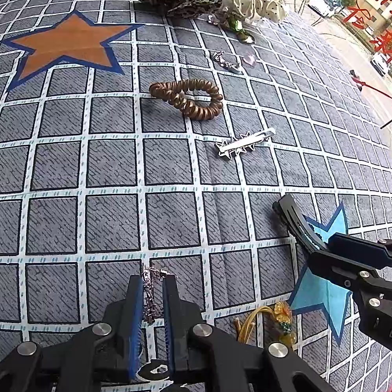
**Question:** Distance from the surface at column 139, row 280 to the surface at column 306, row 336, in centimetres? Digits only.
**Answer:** 15

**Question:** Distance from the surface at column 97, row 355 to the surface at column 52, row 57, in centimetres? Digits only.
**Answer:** 24

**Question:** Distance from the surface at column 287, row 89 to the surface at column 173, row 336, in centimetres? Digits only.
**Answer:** 28

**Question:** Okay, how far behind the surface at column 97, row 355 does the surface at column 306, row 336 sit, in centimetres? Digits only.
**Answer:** 10

